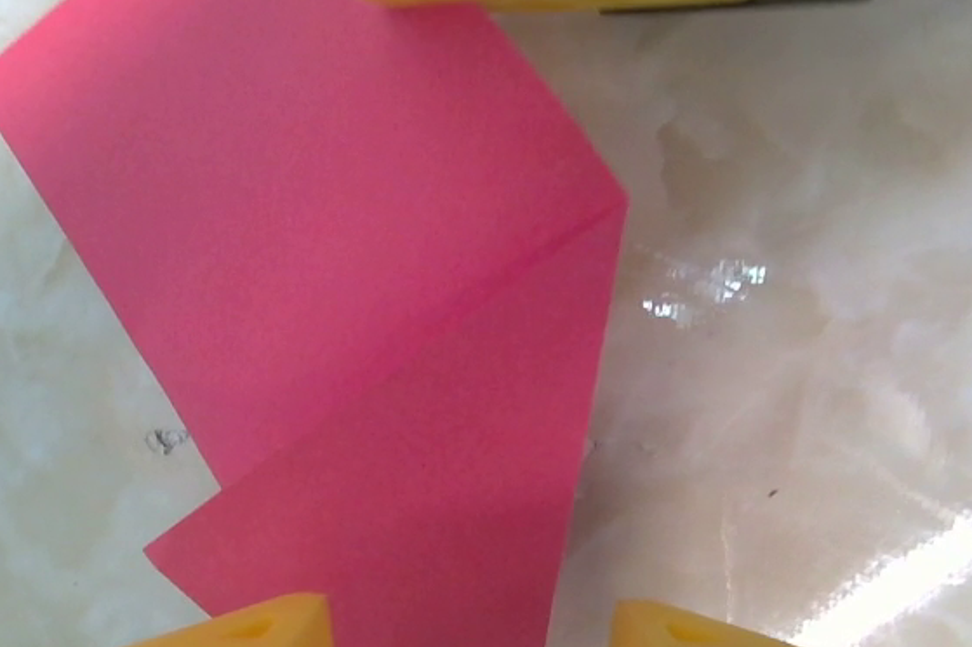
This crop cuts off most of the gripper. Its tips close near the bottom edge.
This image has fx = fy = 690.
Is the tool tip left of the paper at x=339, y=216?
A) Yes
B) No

B)

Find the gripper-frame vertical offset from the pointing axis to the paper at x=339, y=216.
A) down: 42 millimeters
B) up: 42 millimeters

B)

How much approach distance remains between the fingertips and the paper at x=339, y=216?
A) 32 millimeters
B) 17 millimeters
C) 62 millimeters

C)

